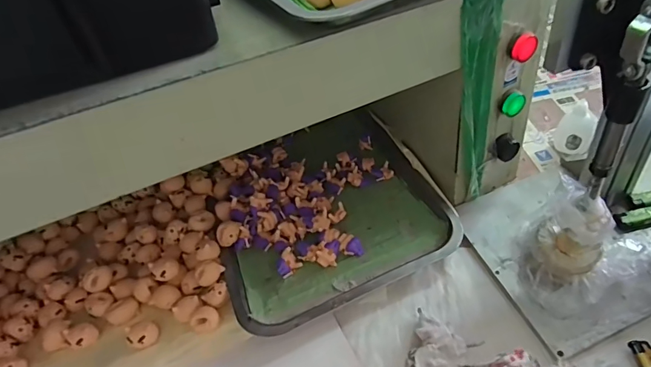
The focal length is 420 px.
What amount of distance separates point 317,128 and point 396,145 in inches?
5.65

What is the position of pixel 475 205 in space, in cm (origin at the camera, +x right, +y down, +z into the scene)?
(19.1, 2.8, 52.0)

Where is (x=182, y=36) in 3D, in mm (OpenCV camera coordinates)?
(-101, -106, 310)

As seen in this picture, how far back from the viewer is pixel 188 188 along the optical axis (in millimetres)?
557

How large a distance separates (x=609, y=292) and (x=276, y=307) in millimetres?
344

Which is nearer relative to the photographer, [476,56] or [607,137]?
[607,137]

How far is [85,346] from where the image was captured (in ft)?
1.52

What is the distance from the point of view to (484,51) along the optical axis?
0.38 metres

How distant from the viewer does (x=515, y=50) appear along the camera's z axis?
382 millimetres

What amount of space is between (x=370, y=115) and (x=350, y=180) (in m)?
0.13

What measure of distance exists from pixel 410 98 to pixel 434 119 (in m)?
0.06

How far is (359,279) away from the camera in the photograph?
0.47 metres

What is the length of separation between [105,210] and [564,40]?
0.55 metres

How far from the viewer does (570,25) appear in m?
0.27

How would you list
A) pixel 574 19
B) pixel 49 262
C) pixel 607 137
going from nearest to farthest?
1. pixel 574 19
2. pixel 607 137
3. pixel 49 262

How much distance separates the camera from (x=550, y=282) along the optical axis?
42.1 cm

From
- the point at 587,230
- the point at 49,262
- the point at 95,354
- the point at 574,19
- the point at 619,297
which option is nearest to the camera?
the point at 574,19

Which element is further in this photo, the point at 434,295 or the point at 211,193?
the point at 211,193

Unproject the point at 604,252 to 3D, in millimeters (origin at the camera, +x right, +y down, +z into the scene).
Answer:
(287, 70, 411)

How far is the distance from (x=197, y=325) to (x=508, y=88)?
1.310 feet

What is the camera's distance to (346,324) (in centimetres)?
44.8

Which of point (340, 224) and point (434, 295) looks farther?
point (340, 224)

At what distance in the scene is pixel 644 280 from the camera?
407mm
